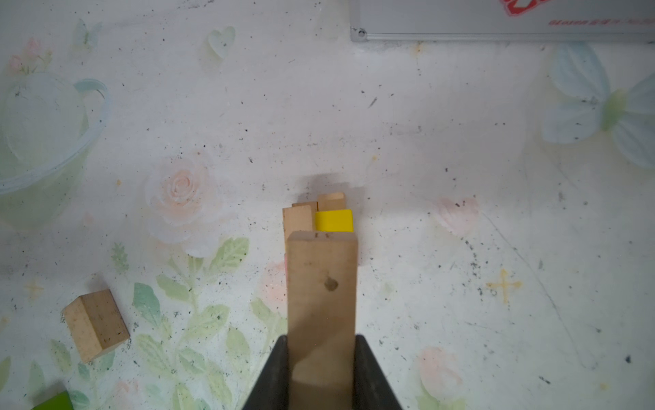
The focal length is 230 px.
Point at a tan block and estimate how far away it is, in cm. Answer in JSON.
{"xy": [96, 325], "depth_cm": 24.0}
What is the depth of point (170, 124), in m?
0.26
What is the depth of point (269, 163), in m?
0.24
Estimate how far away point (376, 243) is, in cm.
21.4
